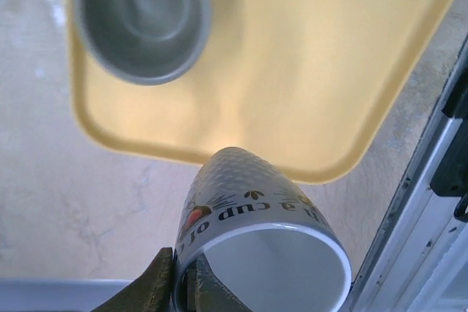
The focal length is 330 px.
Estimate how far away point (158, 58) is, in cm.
19.3
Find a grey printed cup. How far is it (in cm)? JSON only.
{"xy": [270, 247], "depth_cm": 17.2}
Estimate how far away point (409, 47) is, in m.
0.21
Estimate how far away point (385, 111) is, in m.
0.23
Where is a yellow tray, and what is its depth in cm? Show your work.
Pixel: (299, 75)
Opposite edges: (72, 88), (400, 88)
Apparent span = 400 - 72 = 328 px
Actual span ≈ 22.5 cm
Distance = focal length × actual span / apparent span = 330 × 22.5 / 328 = 22.6 cm
